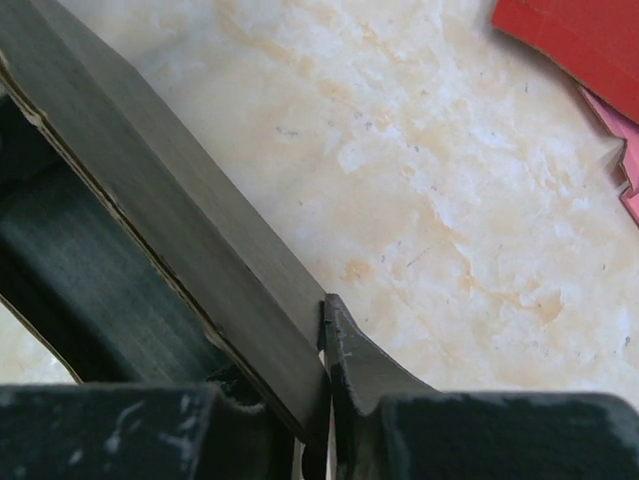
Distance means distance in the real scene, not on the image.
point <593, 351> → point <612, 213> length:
0.083 m
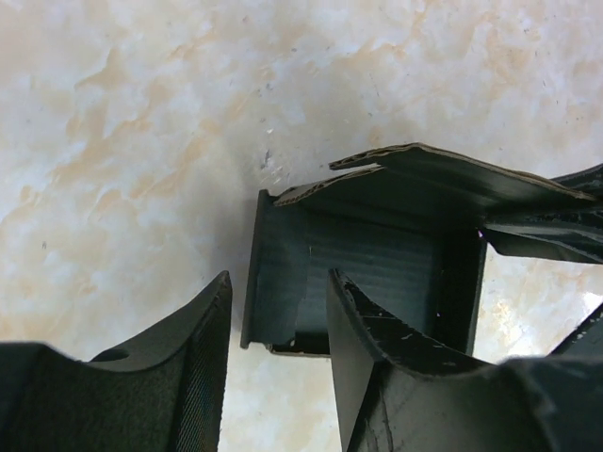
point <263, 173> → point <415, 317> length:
0.135 m
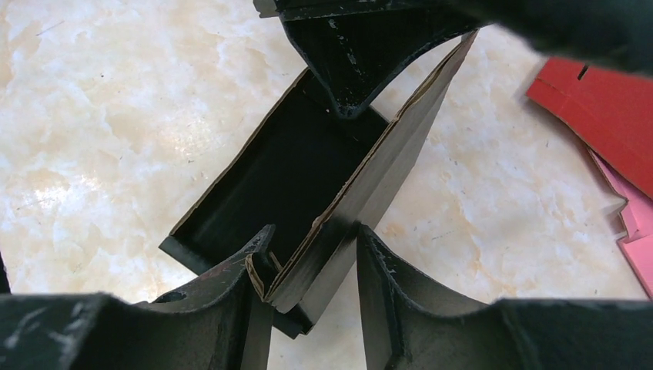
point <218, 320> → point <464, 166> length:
0.224 m
